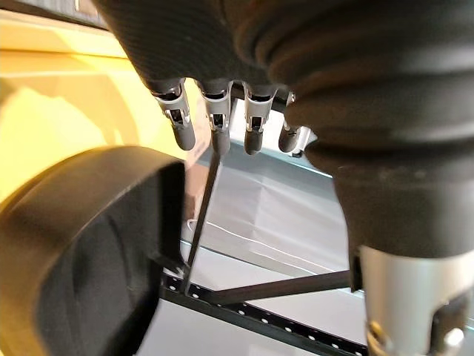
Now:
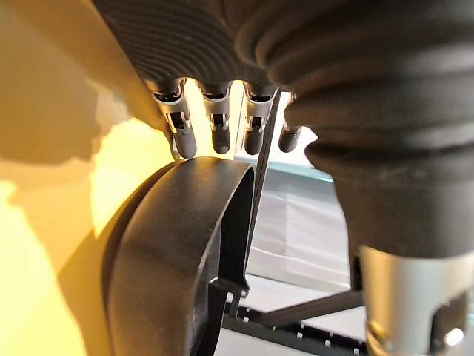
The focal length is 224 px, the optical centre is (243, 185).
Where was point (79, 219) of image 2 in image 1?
out of view
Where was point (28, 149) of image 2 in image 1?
out of view
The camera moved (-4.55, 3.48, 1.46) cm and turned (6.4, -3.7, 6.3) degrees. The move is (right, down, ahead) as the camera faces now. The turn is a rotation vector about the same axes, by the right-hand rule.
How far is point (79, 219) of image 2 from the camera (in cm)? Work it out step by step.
In image 1: out of view, so can't triangulate
Depth ≈ 7.8 cm
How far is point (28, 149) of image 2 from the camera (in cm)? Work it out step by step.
In image 1: out of view, so can't triangulate
Depth ≈ 5.5 cm
